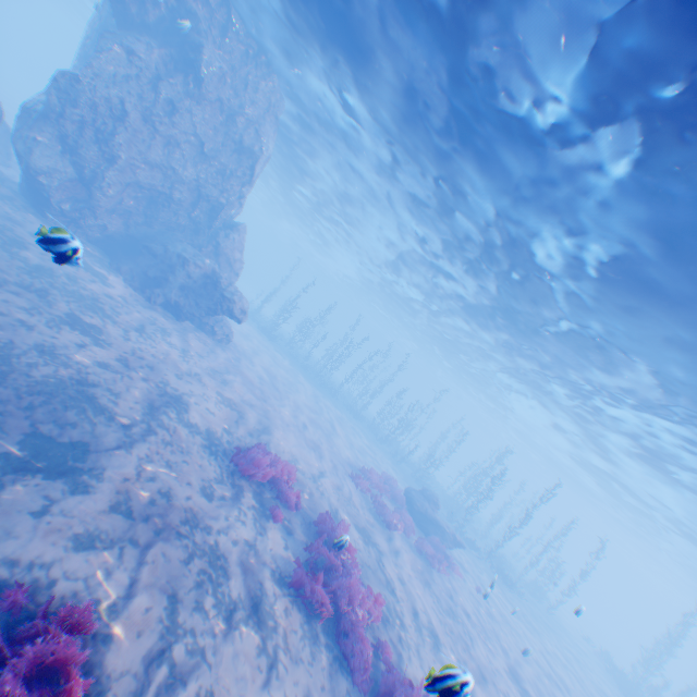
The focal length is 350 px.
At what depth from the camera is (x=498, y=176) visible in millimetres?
12164

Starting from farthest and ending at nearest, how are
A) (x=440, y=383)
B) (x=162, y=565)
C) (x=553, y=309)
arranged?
(x=440, y=383)
(x=553, y=309)
(x=162, y=565)

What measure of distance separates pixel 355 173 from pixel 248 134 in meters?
6.28

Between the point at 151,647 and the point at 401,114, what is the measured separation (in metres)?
16.4

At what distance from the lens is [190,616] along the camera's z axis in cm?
551

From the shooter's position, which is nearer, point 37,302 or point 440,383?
point 37,302

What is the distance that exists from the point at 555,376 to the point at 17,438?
2572cm

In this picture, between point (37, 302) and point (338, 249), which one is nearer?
point (37, 302)

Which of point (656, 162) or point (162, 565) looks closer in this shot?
point (162, 565)

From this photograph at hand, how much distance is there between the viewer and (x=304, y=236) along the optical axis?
5472 cm

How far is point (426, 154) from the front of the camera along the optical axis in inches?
559

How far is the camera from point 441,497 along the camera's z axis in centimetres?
3575

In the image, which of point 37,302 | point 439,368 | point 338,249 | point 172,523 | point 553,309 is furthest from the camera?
point 439,368

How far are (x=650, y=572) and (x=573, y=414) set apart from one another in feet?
224

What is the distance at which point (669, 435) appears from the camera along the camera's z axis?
703 inches

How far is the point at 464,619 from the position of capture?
14.0 meters

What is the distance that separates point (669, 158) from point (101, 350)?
14905 mm

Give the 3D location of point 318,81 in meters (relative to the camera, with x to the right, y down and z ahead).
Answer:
(-1.36, -12.16, 15.84)

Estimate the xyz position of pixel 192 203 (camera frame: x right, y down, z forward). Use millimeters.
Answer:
(-8443, -7855, 18828)

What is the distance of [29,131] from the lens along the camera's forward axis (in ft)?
44.1

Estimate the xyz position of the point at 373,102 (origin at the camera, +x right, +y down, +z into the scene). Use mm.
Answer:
(993, -9948, 14117)

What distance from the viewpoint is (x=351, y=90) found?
47.8ft

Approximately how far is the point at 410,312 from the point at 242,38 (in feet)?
94.9
